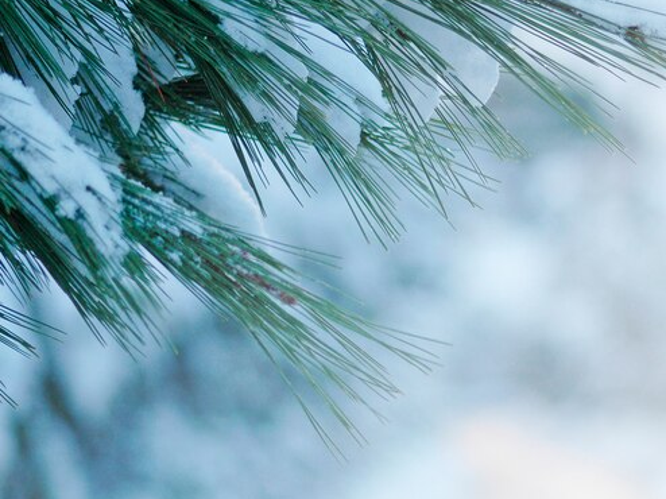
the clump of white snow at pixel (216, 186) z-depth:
63 cm.
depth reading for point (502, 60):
60 cm.
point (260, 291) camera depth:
56 cm.
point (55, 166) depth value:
49 cm.
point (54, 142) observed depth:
50 cm.
